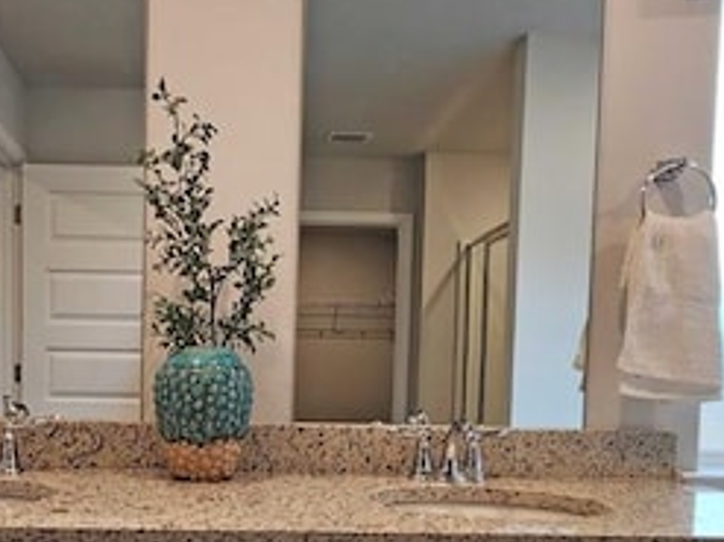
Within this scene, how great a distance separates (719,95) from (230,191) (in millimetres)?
1107

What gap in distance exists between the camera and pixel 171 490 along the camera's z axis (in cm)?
124

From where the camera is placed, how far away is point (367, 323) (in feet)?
5.16

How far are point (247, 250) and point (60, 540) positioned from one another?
698 mm

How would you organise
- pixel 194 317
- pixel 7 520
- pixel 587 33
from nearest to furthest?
1. pixel 7 520
2. pixel 194 317
3. pixel 587 33

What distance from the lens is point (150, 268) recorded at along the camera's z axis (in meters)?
1.50

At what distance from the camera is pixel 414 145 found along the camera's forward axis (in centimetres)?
162

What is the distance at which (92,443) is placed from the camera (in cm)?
143

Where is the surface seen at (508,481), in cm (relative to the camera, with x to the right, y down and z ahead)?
(28, 42, 154)

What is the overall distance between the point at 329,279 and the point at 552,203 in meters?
0.47

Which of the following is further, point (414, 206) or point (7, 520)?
point (414, 206)

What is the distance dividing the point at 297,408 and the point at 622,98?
90cm

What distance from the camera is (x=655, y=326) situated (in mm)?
1565

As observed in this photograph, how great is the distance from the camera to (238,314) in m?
1.48

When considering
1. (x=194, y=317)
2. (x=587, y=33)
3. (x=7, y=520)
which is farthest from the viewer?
(x=587, y=33)

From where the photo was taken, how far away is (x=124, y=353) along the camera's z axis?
1.48m

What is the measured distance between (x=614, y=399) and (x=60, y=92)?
1.27 metres

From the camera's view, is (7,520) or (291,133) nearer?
(7,520)

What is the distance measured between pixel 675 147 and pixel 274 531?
3.88 feet

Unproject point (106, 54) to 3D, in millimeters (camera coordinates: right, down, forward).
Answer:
(-510, -423, 1522)

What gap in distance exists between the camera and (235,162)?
155 cm

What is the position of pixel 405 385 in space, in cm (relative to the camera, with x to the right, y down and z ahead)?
(8, 24, 157)
